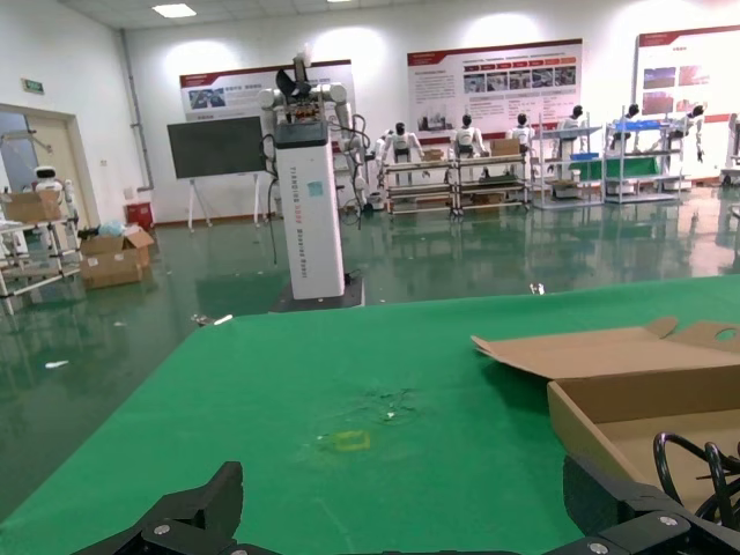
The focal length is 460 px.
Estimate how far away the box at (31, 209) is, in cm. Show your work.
Actual size ≈ 28.5 cm
Endpoints: (30, 193), (32, 223)
Apparent size = √((32 - 30)² + (223 - 193)²) = 30 px
Depth = focal length · actual size / apparent size = 460 · 28.5 / 30 = 437.0 cm
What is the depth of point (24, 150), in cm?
513.4
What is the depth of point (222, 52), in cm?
633.8
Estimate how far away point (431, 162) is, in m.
5.773
